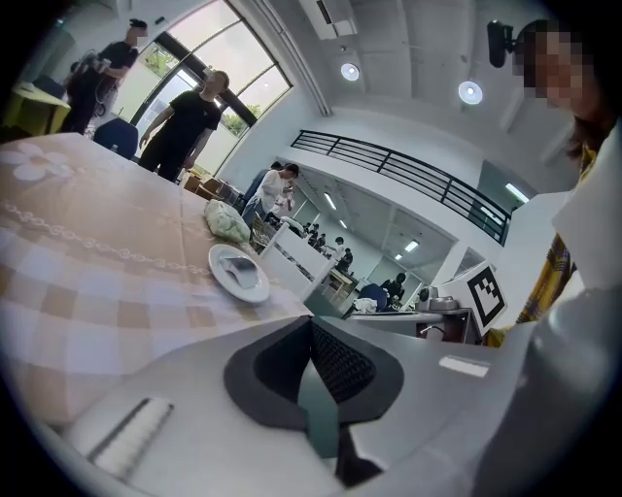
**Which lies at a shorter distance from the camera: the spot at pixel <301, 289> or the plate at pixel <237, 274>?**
The nearer to the camera, of the spot at pixel <301, 289> and the plate at pixel <237, 274>, is the plate at pixel <237, 274>.

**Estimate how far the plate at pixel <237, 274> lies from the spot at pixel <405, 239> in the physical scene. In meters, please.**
Measured point to point, the spot at pixel <405, 239> and the plate at pixel <237, 274> are 4.67 metres apart.

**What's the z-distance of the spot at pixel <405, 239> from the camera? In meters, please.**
The spot at pixel <405, 239> has a depth from the camera of 3.88 metres.

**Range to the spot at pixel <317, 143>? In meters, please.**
From the lens, the spot at pixel <317, 143> is about 4.01 metres away.

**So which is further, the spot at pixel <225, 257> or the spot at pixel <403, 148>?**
Seen from the camera, of the spot at pixel <225, 257> and the spot at pixel <403, 148> the further one is the spot at pixel <403, 148>.

